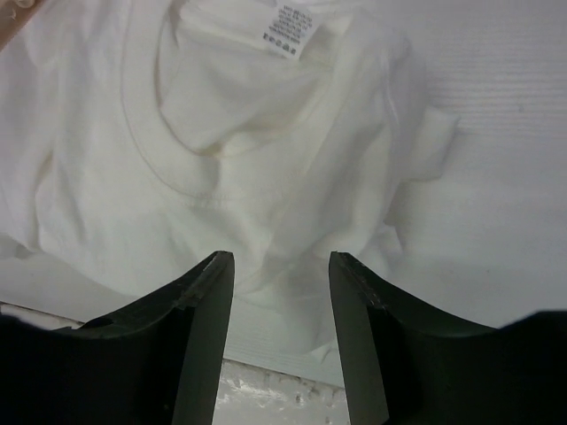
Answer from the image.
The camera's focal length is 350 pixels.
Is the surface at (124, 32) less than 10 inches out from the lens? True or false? true
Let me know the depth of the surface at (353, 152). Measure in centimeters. 16.0 centimeters
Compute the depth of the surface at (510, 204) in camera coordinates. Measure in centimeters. 21.1 centimeters
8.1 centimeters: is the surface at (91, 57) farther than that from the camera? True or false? true
